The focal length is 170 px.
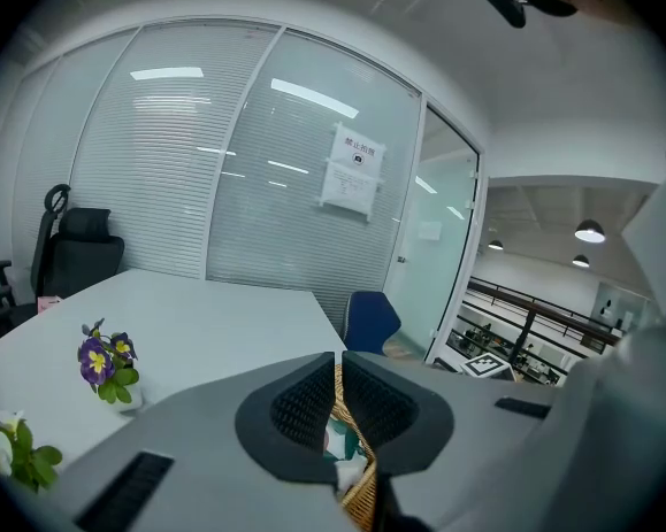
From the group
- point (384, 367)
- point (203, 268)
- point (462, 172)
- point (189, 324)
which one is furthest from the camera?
point (462, 172)

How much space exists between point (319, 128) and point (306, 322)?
0.992 metres

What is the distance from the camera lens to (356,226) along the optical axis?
101.9cm

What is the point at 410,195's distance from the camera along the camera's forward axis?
1.097 metres

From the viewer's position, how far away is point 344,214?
0.976m

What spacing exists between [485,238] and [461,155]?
362.9cm

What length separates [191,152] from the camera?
62.3 cm

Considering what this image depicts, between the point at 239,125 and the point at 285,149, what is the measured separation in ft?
0.905

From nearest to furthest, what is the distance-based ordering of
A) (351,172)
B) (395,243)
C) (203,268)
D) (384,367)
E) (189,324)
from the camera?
(384,367)
(189,324)
(203,268)
(351,172)
(395,243)

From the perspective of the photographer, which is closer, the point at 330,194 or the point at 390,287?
the point at 330,194

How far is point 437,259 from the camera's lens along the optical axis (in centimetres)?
170.6

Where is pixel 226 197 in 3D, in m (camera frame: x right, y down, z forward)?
(-0.524, -0.340, 0.744)

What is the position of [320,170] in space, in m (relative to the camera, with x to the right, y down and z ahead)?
(-0.069, -0.518, 0.872)

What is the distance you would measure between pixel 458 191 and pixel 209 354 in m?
2.257

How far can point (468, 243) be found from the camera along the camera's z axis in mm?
1457

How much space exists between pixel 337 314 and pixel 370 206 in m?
0.716

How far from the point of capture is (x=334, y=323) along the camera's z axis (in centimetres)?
110.8

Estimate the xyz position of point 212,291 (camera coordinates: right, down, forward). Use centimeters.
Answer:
(-53.3, 11.0, 67.5)

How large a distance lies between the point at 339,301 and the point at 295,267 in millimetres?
368

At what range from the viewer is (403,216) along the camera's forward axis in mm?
1114

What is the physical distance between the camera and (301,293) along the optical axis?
0.911 meters
